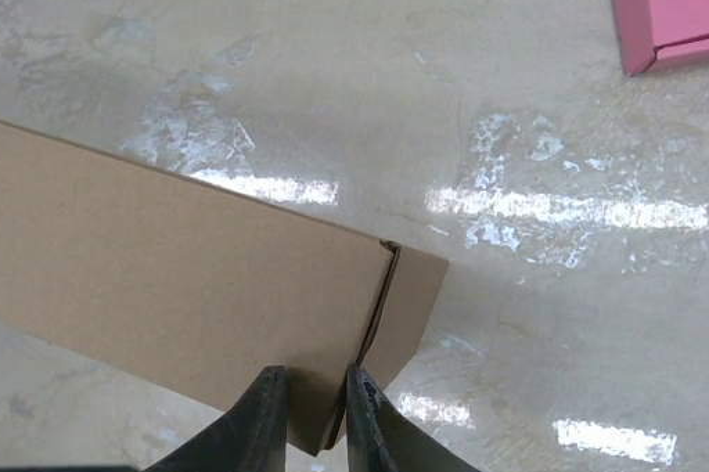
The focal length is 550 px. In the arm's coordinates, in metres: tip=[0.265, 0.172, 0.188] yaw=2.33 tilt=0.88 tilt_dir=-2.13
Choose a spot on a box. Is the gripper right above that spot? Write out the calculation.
Box: pixel (190, 284)
Going straight down, the gripper lands at: (317, 378)
Error right in the picture ≈ -0.037 m
Error up in the picture ≈ 0.027 m
Picture right, in the arm's axes = (cos(yaw), sin(yaw)) = (cos(2.33), sin(2.33)) = (-0.688, 0.725)
Picture up, in the arm's axes = (-sin(yaw), cos(yaw)) = (-0.725, -0.688)
Move = error right × picture right + error up × picture up = -0.037 × (-0.688, 0.725) + 0.027 × (-0.725, -0.688) = (0.006, -0.045) m
Goal = tip + move = (0.265, 0.172) + (0.006, -0.045) = (0.271, 0.127) m
Length of the move = √(0.006² + (-0.045)²) = 0.045 m
Lined up (within 0.02 m)? 0.045 ≥ 0.02, so no
